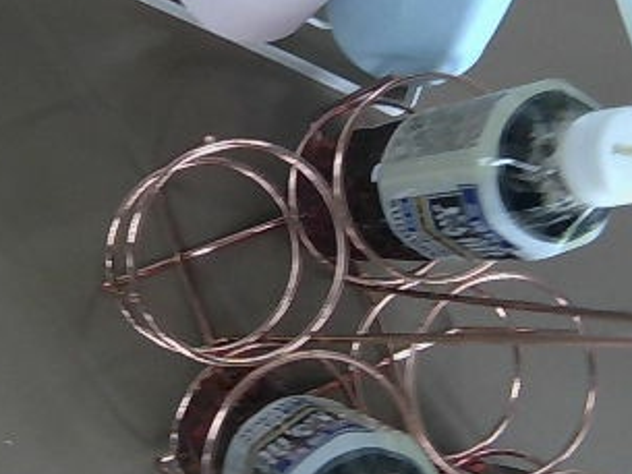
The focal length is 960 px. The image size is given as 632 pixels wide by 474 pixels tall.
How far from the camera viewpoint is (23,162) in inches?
17.88

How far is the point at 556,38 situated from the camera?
55.5cm

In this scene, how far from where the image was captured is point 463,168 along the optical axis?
0.348 metres

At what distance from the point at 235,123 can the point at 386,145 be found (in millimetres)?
111

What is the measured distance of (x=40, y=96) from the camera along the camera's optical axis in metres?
0.459

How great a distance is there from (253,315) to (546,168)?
200 millimetres

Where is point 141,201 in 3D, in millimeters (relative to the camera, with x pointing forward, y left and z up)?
(467, 85, 17)

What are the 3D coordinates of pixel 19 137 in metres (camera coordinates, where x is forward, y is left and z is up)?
(0.454, 0.143, 0.048)

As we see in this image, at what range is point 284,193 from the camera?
0.497m

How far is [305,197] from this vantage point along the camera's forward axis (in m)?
0.471

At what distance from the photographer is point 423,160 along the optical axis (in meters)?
0.372

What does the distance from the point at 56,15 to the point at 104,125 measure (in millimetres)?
59

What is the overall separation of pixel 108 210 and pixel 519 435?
0.251m

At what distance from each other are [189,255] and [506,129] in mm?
194

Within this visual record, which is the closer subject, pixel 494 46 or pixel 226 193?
pixel 226 193

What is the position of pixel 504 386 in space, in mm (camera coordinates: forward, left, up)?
(532, -101, -80)

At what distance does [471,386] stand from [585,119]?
23.9 centimetres

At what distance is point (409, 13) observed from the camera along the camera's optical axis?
387 millimetres

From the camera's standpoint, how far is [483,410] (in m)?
0.527

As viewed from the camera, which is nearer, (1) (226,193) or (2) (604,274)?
(1) (226,193)
